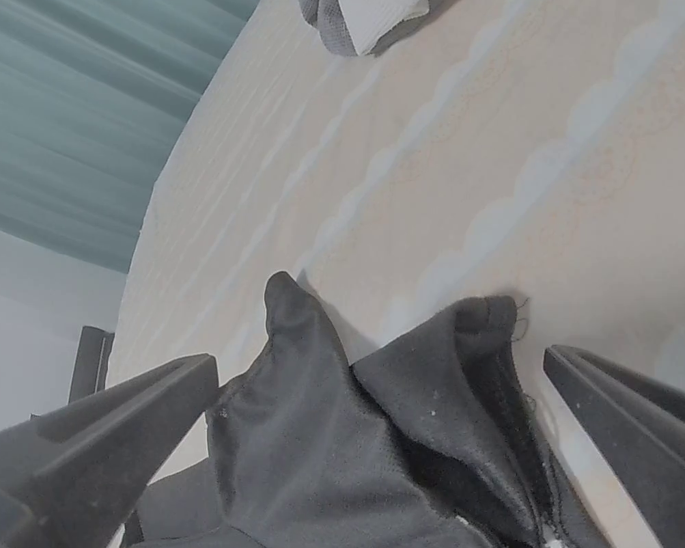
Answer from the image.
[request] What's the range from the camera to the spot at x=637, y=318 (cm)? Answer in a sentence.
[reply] The range from the camera to the spot at x=637, y=318 is 8.2cm.
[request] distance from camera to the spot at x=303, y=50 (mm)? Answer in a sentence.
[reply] The camera sees the spot at x=303, y=50 at a depth of 364mm.
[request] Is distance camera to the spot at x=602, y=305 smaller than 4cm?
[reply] nope
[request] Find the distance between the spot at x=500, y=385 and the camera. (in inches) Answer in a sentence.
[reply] Seen from the camera, the spot at x=500, y=385 lies at a depth of 4.2in.
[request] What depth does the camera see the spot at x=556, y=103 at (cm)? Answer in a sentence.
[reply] Looking through the camera, the spot at x=556, y=103 is about 11.0cm away.
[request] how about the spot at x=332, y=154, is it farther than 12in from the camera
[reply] nope
